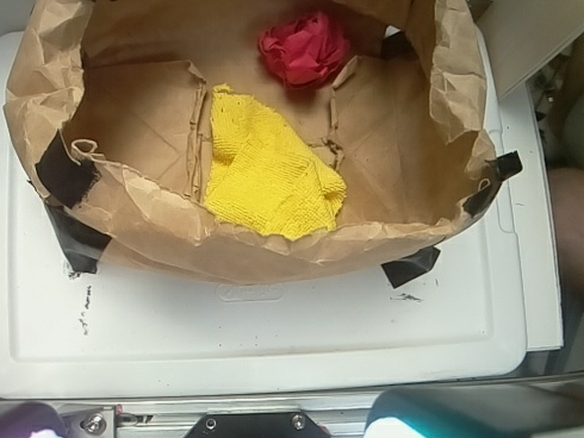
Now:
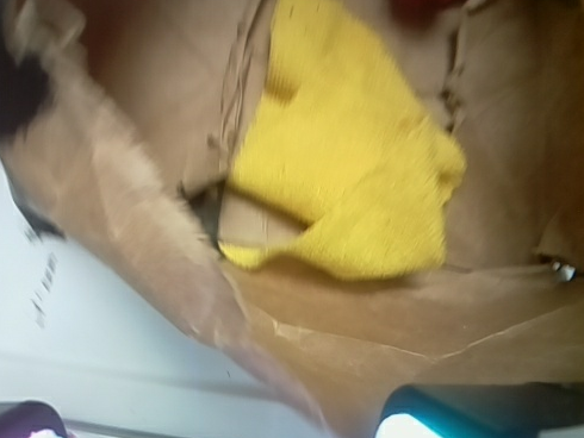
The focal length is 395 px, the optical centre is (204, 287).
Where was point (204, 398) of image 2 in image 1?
[206, 363]
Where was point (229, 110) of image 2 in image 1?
[193, 174]
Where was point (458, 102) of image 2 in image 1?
[337, 147]
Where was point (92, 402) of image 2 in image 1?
[130, 380]
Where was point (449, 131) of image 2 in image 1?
[334, 166]
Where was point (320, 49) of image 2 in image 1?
[244, 129]
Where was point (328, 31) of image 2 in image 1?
[247, 117]
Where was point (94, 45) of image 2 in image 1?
[99, 144]
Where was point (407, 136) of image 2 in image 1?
[300, 176]
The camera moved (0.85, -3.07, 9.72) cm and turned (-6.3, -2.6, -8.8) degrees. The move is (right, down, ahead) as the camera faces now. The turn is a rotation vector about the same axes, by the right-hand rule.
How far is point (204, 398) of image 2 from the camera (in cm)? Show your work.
Same point in image 1: (206, 363)
Lens distortion: small
With the camera's turn undone = (206, 363) rotated by (6.3, 2.6, 8.8) degrees = (216, 320)
Disparity in y = 320 - 398 = -78 px
Pixels from centre = 320 - 287 = 33 px
Depth = (focal length · move down - pixels from centre · move ahead) / disparity = (395 · (-3.07) - 33 · 9.72) / (-78) = (-1212.65 - 320.76) / (-78) = -1533.41 / (-78) = 19.7 cm
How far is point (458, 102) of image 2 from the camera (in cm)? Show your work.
Same point in image 1: (337, 147)
Lens distortion: too large to triangulate
Estimated depth ≈ 18.4 cm
